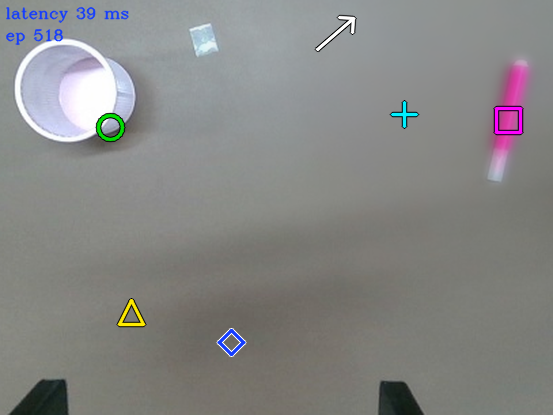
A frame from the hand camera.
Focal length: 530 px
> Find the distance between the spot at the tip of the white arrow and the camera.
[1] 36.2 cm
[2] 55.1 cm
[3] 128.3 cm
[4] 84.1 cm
[2]
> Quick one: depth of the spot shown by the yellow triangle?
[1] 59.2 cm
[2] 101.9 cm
[1]
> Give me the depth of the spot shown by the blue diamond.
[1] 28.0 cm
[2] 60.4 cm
[2]
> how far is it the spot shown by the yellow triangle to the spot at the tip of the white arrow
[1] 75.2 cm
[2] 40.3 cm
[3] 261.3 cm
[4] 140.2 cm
[2]
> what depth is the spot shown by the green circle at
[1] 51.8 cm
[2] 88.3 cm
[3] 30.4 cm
[1]
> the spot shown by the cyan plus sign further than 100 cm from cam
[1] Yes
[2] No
[2]
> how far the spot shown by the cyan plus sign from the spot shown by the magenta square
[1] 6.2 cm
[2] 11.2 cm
[2]
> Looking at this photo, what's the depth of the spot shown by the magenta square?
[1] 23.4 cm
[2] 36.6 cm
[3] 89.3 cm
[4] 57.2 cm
[4]
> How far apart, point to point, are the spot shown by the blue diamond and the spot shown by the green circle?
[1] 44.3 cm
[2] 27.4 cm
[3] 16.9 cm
[2]
